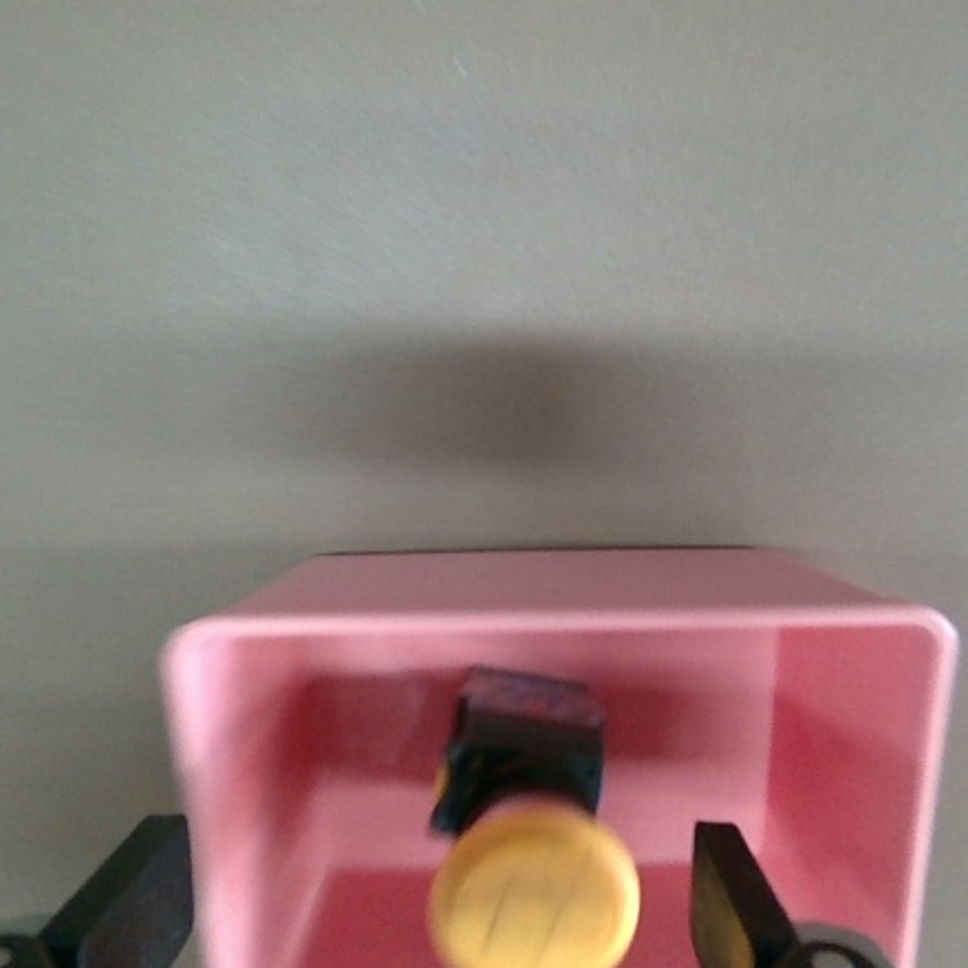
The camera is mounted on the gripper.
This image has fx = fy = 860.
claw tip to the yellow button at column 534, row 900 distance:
19 mm
